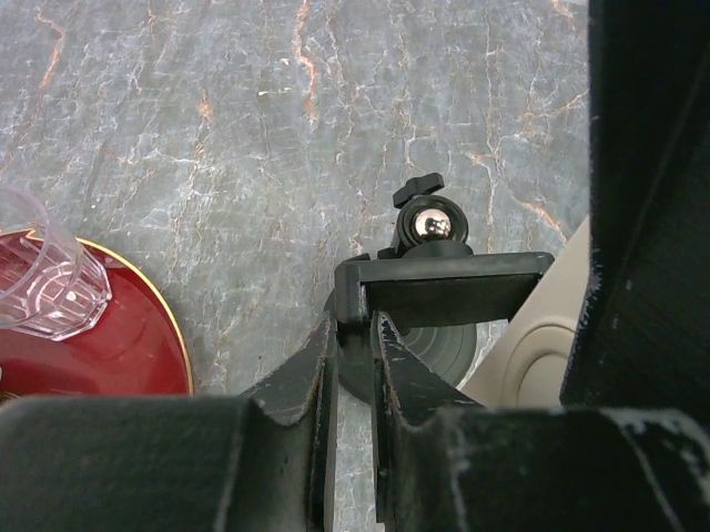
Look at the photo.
More than 19 centimetres between the camera and the stand at pixel [444, 285]? nope
please estimate depth for the spot at [171, 302]
Measure in cm. Round it. Don't use digits. thirty-four centimetres
Give me the range from the camera to the spot at [544, 388]. Measure in cm. Round it. Don't use digits. ten centimetres
What distance is the spot at [548, 300] from the camera at? Measure in cm. Round it. Don't use digits. ten centimetres
How far is it from the spot at [79, 68] over to the stand at pixel [444, 285]? Measure in cm. Round it. Don't use digits. forty-eight centimetres
what is distance of the spot at [273, 348] to the camera
Measure in cm. Round it. Don't use digits. thirty-two centimetres
